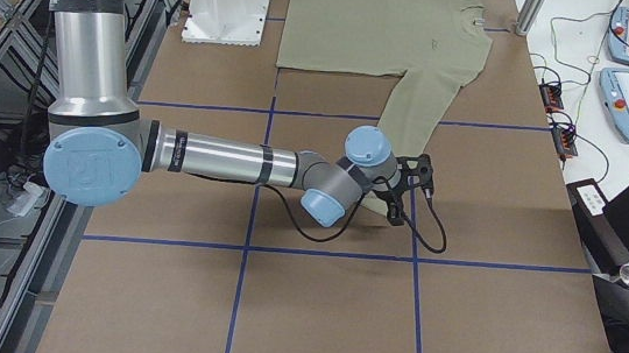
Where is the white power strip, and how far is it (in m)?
(22, 206), 1.845 m
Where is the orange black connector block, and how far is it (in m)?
(552, 98), 1.375 m
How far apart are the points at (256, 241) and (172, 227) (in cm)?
21.3
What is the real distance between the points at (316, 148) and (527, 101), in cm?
64.4
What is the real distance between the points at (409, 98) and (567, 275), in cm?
60.3
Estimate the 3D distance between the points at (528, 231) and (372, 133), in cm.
55.6
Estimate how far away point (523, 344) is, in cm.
90.7
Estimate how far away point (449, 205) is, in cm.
108.7
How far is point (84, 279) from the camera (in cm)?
98.2
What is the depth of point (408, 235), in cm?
104.1
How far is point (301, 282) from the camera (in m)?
0.98
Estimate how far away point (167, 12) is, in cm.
143.6
